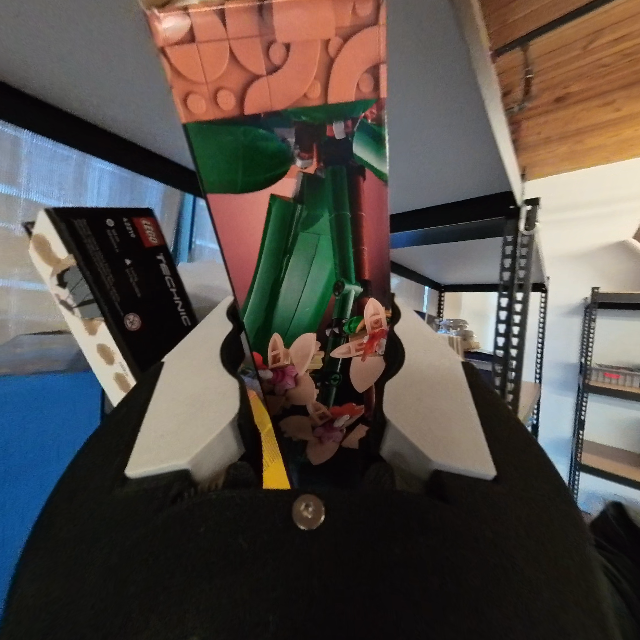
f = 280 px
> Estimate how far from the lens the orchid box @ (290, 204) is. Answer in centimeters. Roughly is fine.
approx. 9 cm
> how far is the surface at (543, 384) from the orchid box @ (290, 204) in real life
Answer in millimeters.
approx. 3100 mm
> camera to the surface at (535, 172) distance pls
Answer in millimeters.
approx. 2532 mm
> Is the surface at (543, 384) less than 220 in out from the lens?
yep
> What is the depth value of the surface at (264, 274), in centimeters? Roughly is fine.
approx. 10 cm
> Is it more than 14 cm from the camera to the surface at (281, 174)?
nope
